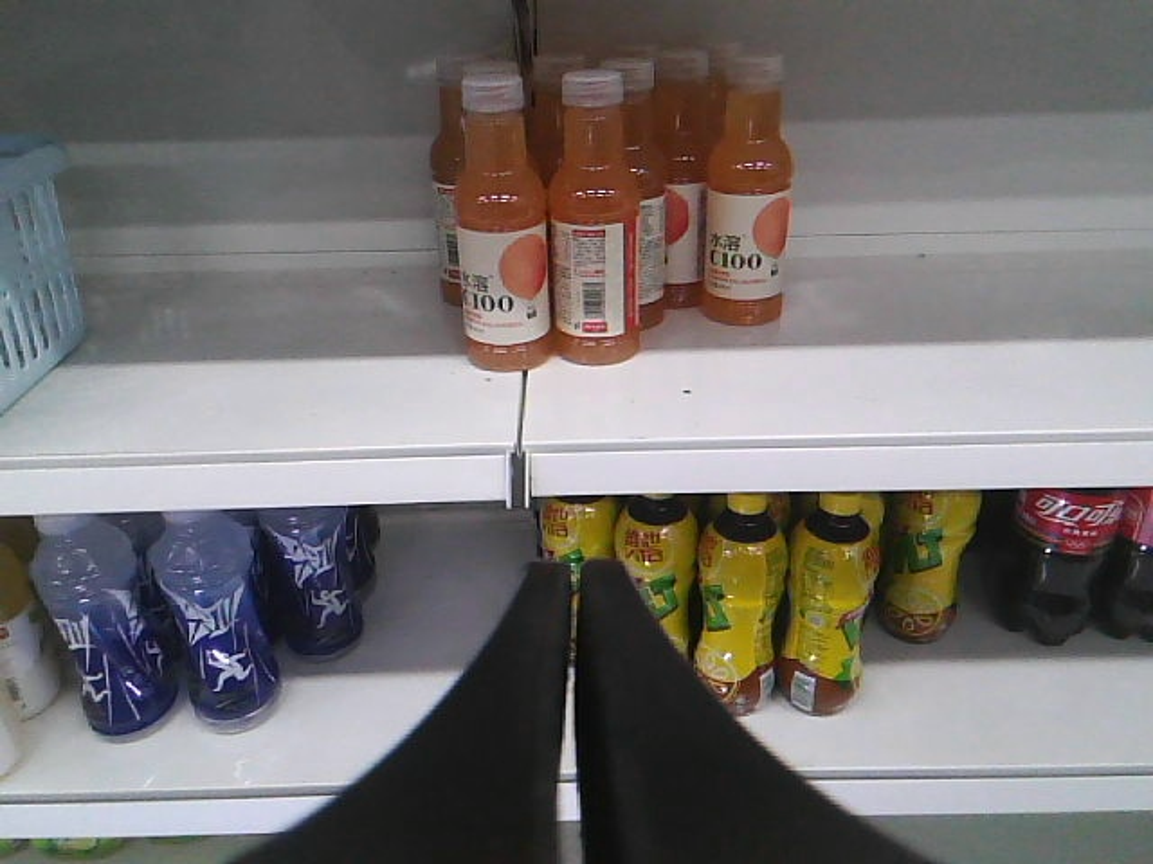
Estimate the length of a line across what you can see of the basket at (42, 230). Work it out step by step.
Real size ≈ 16.6 cm
Endpoints: (42, 139), (42, 375)
Size in the image = 375 - 139 = 236 px
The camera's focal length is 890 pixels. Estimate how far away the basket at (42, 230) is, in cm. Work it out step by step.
Depth = focal length × real size / size in the image = 890 × 16.6 / 236 = 62.6 cm
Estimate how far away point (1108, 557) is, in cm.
77.2
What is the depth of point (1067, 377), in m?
0.613
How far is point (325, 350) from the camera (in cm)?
68.4
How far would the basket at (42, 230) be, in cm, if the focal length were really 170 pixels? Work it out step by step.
Depth = focal length × real size / size in the image = 170 × 16.6 / 236 = 12.0 cm
